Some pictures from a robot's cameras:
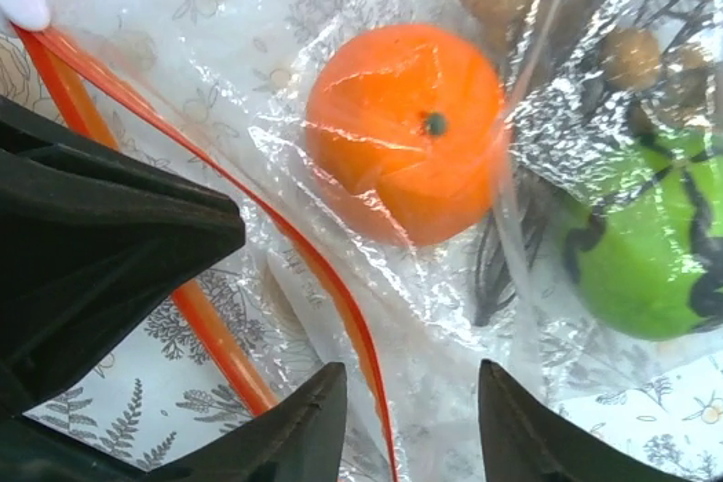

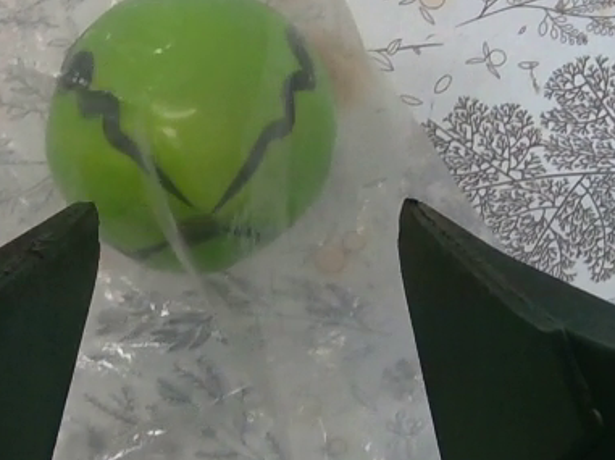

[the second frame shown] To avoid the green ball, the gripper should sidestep right.
